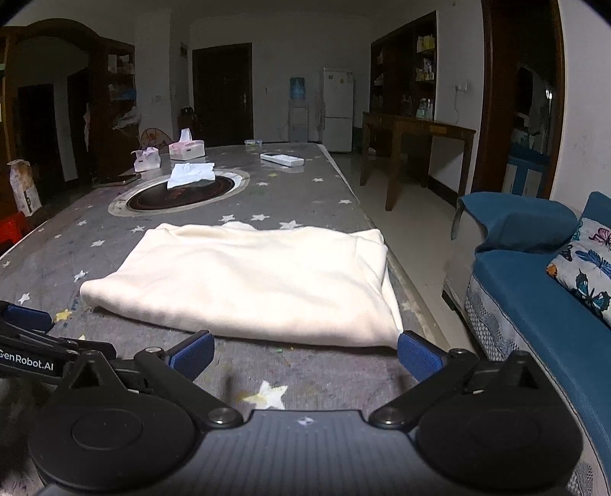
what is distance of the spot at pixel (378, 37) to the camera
The spot at pixel (378, 37) sits about 344.1 centimeters away.
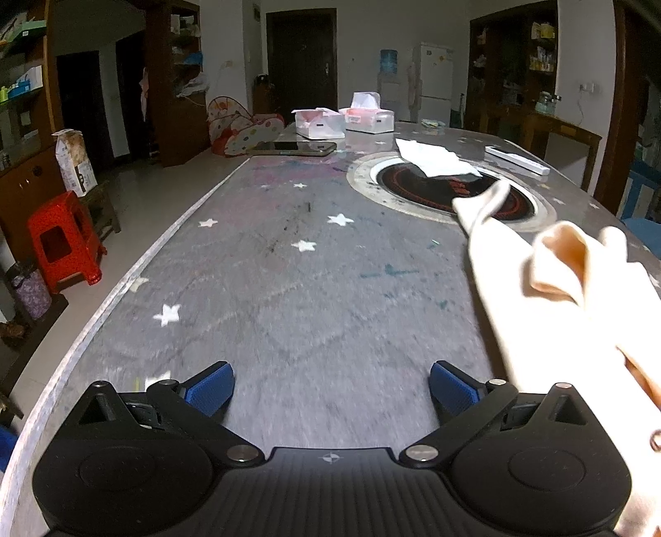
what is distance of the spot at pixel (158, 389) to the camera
The spot at pixel (158, 389) sits about 8.7 centimeters away.
